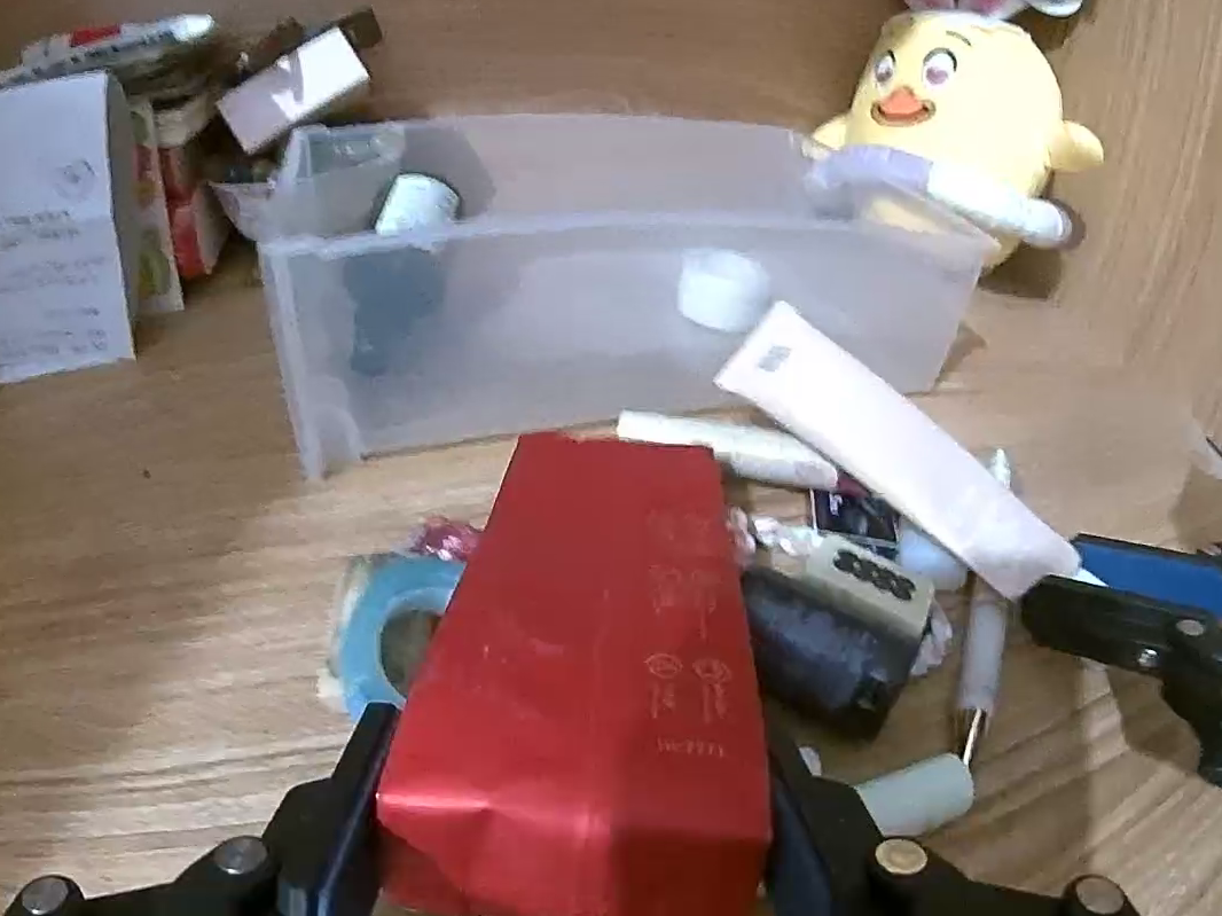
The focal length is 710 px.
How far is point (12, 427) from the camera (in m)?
0.228
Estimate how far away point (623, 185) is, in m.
0.323
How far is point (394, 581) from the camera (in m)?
0.144
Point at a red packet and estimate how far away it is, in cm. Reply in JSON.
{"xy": [576, 770], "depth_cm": 9.4}
